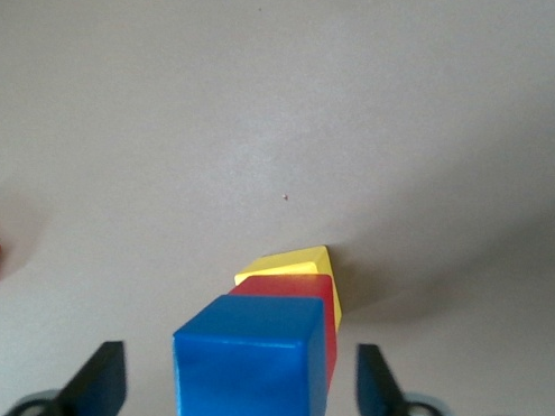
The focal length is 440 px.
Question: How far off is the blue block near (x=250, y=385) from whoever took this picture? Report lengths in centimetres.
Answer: Estimated at 15.0 centimetres.

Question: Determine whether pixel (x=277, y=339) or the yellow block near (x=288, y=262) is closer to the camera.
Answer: Pixel (x=277, y=339) is closer.

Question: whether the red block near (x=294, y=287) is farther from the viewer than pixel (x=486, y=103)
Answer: nope

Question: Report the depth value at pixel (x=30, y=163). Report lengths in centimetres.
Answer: It's roughly 33.7 centimetres from the lens.

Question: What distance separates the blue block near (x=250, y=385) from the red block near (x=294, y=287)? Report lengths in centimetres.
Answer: Close to 6.8 centimetres.

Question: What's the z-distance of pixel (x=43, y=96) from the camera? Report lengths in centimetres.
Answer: That's 32.7 centimetres.

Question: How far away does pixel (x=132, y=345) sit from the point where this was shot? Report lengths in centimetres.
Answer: The depth is 33.1 centimetres.

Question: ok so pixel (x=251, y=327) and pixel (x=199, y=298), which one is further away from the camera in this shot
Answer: Probably pixel (x=199, y=298).

